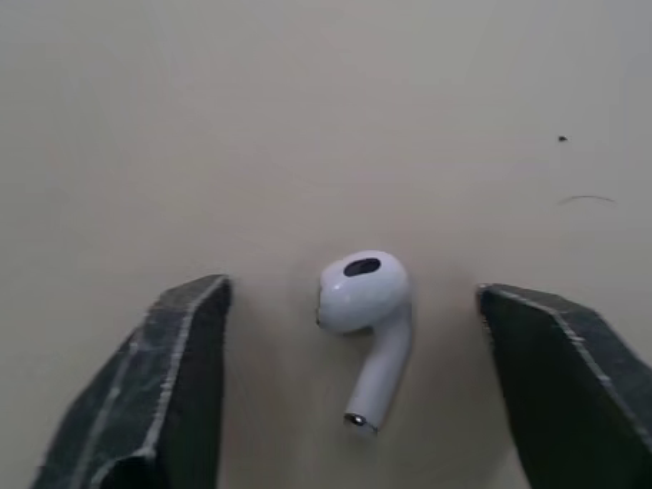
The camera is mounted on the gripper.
<question>Report the depth difference of the point at (421, 329) with respect to the point at (119, 372).</question>
<answer>3.7 cm</answer>
<question>How far away from the viewer does the point at (386, 419) sit?</question>
<answer>10.0 cm</answer>
<question>What's the depth to the point at (263, 256)?</question>
<answer>10.6 cm</answer>
<question>Please tell me the depth of the point at (353, 406) as seen from the camera.</question>
<answer>9.6 cm</answer>
